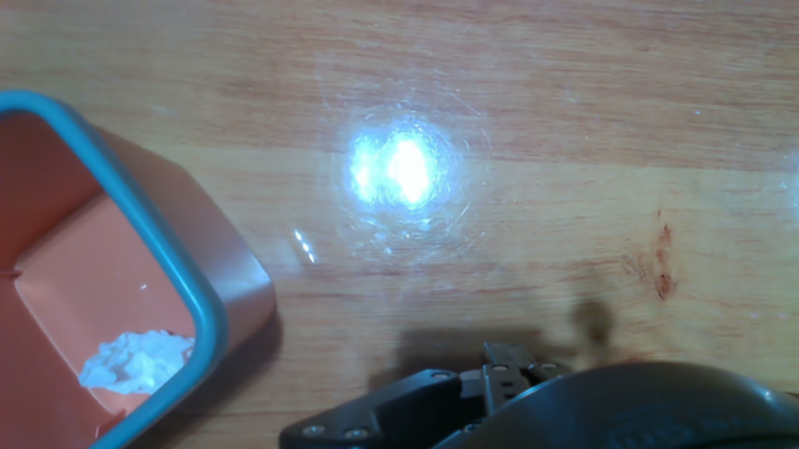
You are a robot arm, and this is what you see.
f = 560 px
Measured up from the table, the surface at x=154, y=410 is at fifteen centimetres.
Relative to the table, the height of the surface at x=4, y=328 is three centimetres.
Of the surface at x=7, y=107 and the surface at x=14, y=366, the surface at x=7, y=107 is higher.
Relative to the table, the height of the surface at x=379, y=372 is zero centimetres.
